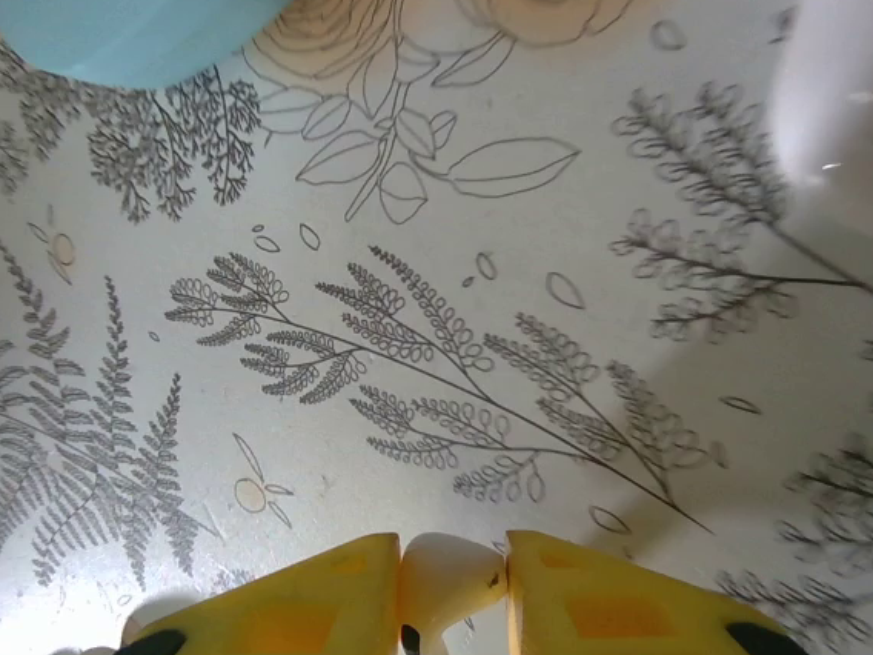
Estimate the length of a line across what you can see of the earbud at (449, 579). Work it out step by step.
Physical size: about 2.0 cm
Edge pixels: (403, 648), (475, 542)
Apparent size = sqrt((475 - 403)^2 + (648 - 542)^2) = 128 px
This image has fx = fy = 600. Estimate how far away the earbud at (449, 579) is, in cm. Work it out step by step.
Distance = focal length * physical size / apparent size = 600 * 2.0 / 128 = 9.4 cm
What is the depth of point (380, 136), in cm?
10.0
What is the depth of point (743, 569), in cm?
8.7
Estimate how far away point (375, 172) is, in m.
0.101
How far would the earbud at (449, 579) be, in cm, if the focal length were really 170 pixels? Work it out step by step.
Distance = focal length * physical size / apparent size = 170 * 2.0 / 128 = 2.7 cm
